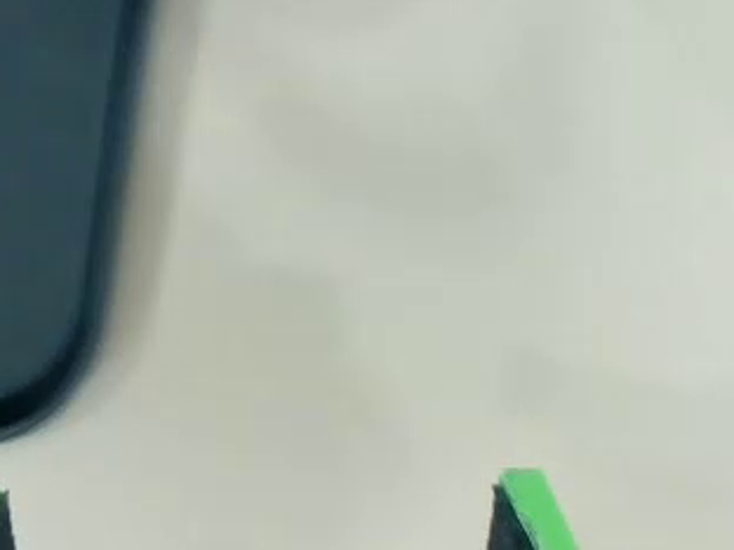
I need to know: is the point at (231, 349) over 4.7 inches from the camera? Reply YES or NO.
YES.

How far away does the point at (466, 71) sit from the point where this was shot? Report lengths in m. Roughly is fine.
0.26 metres.

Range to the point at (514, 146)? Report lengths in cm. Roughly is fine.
27 centimetres.

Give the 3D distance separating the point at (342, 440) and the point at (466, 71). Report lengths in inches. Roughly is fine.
5 inches.

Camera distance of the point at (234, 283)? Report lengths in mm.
276 millimetres.

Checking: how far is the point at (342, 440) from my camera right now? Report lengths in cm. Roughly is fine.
29 centimetres.

